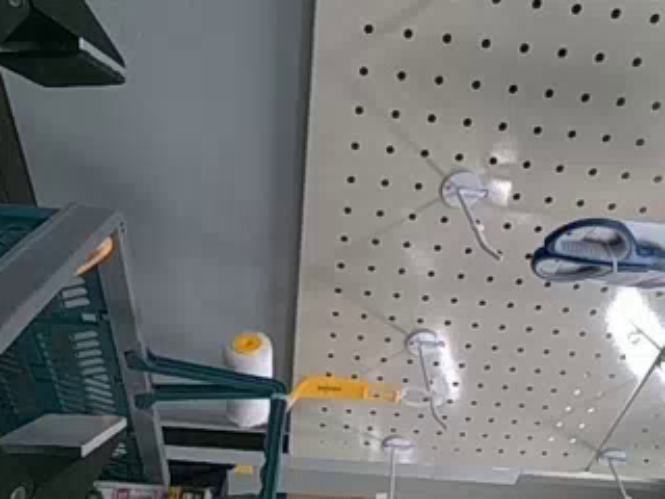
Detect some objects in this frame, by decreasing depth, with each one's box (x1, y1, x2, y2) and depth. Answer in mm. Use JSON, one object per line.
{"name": "metal pegboard hook", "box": [598, 449, 632, 499], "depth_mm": 583}
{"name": "metal pegboard hook", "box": [382, 435, 414, 499], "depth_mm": 568}
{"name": "metal pegboard hook", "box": [405, 329, 447, 430], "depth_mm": 476}
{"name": "metal pegboard hook", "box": [441, 170, 503, 260], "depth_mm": 388}
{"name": "white paint roller", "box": [224, 333, 272, 428], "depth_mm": 383}

